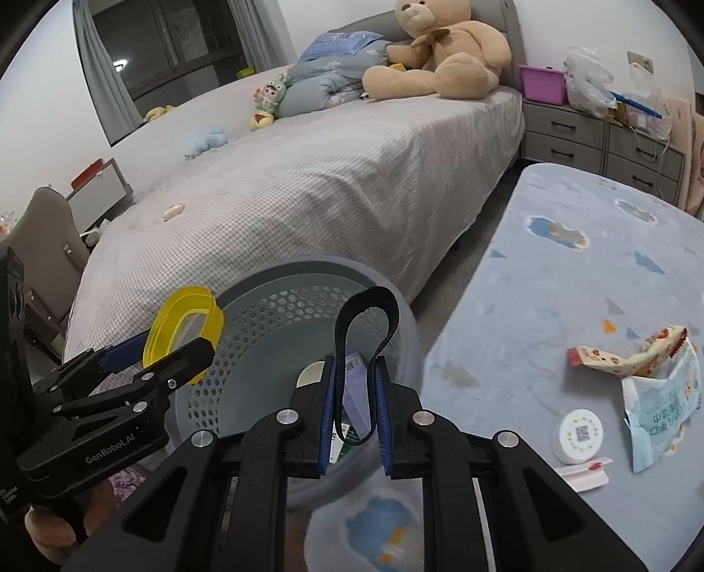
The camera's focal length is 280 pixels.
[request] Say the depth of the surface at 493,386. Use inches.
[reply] 6.8 in
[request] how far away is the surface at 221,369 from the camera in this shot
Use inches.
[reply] 12.4 in
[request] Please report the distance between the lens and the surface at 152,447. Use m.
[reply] 0.076 m
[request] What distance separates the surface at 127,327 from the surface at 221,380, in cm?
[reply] 14.7 cm
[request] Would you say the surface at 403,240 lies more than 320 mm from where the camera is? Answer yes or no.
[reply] yes
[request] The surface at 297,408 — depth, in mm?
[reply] 83 mm
